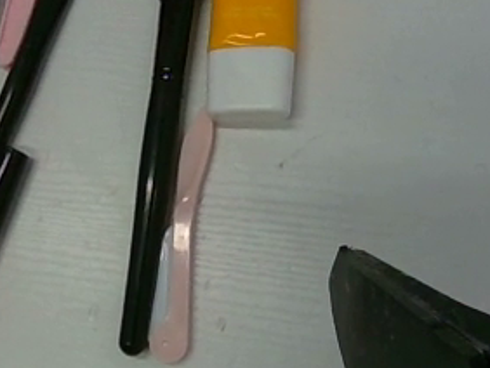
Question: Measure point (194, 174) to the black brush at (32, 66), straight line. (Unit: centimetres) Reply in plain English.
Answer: The black brush at (32, 66) lies at a distance from point (194, 174) of about 8.8 cm.

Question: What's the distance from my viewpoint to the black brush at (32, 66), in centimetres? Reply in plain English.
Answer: From the lens, the black brush at (32, 66) is about 29.3 cm away.

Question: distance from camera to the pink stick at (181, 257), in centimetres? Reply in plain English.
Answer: The pink stick at (181, 257) appears at a camera distance of 27.2 cm.

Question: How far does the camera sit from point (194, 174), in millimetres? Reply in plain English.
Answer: Looking through the camera, point (194, 174) is about 280 mm away.

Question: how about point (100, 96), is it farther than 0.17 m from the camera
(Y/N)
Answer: Y

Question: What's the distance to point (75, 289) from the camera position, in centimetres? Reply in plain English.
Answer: From the viewpoint of this photo, point (75, 289) is 27.6 cm away.

